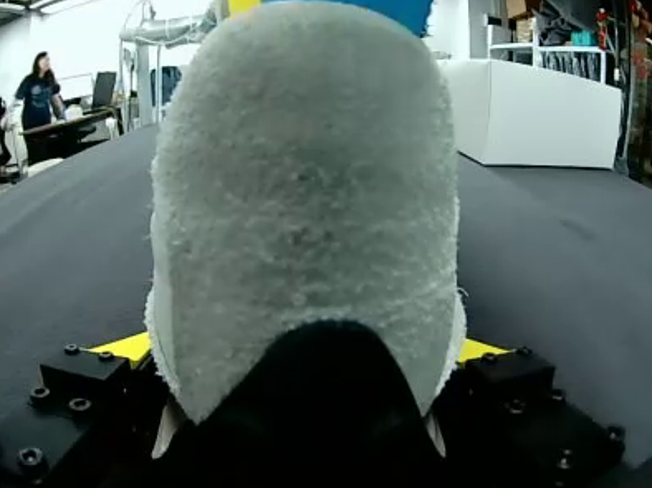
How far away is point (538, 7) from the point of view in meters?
3.106

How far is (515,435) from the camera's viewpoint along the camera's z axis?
0.182 ft

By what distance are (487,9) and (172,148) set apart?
548.8 cm

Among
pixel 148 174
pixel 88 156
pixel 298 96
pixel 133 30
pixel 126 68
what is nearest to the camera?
pixel 298 96

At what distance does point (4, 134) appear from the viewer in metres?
2.501

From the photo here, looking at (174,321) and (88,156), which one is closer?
(174,321)

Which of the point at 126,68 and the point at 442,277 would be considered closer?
the point at 442,277

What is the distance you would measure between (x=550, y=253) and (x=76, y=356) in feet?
0.878

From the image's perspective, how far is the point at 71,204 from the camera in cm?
28.8

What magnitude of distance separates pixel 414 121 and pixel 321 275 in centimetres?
3.4

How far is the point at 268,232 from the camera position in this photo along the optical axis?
0.201 feet

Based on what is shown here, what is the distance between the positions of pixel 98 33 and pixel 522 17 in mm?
6039

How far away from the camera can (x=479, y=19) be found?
381.4 centimetres

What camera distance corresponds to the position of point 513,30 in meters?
3.661

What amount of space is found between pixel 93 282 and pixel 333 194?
0.598 ft

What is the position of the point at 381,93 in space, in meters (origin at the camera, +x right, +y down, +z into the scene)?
(0.011, -0.028, 0.060)

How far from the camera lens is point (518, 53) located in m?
3.589

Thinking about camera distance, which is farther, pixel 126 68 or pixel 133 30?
pixel 126 68

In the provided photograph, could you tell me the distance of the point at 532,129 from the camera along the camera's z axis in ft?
1.324

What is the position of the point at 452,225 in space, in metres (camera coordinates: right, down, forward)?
(0.029, -0.004, 0.075)

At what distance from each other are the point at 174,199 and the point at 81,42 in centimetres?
582.0

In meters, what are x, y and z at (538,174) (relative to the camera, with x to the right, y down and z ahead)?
(0.287, -0.084, 0.397)

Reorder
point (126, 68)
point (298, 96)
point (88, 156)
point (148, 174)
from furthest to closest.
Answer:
point (126, 68)
point (88, 156)
point (148, 174)
point (298, 96)
